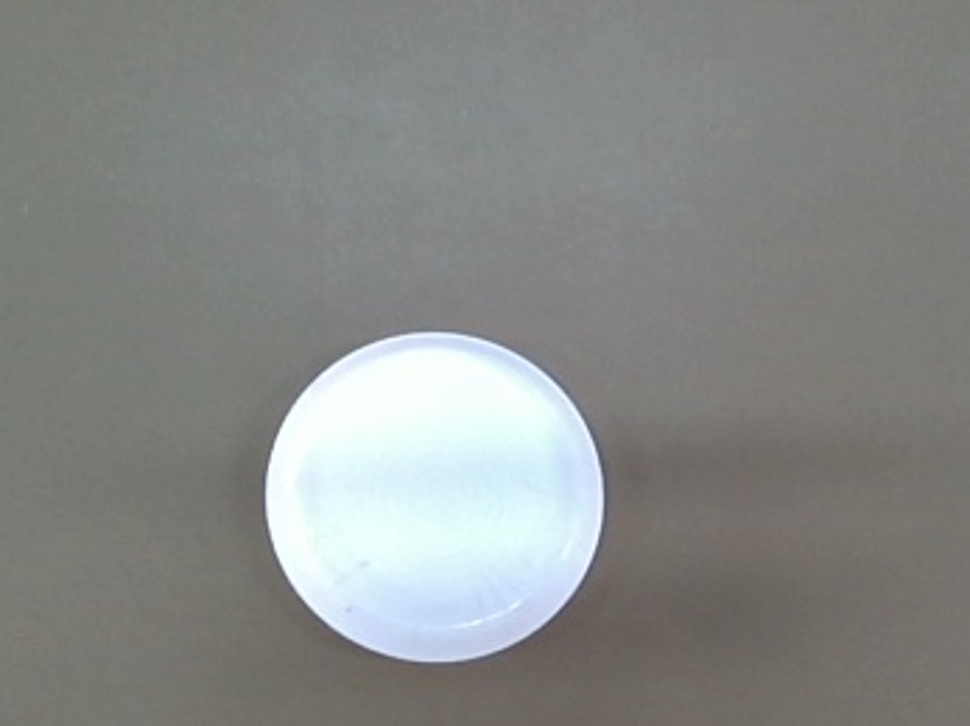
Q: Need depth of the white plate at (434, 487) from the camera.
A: Around 60.6 cm.
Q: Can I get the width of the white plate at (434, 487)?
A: That'd be about 18.5 cm.
